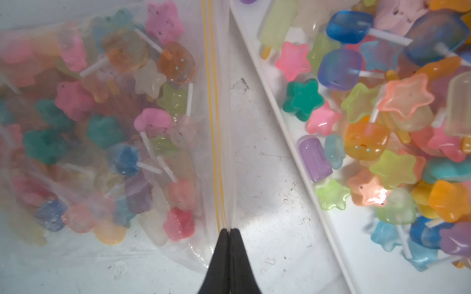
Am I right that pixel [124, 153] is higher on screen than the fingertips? Yes
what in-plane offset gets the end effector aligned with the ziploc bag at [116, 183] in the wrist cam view Left: 0.084 metres, up: 0.011 metres
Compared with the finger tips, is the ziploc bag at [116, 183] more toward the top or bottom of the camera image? Top
